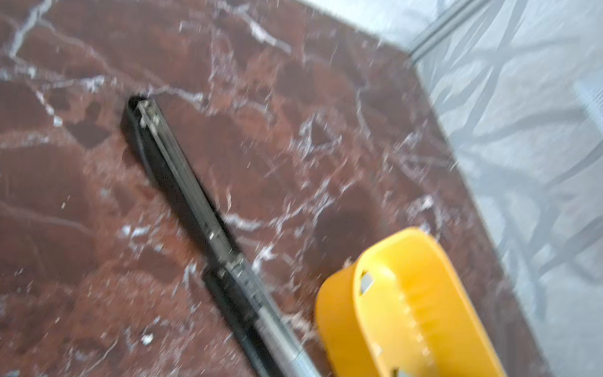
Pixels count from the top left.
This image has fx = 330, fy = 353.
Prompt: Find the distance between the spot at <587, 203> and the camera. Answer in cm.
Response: The spot at <587, 203> sits about 61 cm away.

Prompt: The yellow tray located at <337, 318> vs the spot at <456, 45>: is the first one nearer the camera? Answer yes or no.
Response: Yes.

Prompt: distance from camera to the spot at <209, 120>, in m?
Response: It's about 0.32 m away.

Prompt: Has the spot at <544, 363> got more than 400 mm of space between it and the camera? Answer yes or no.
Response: Yes.

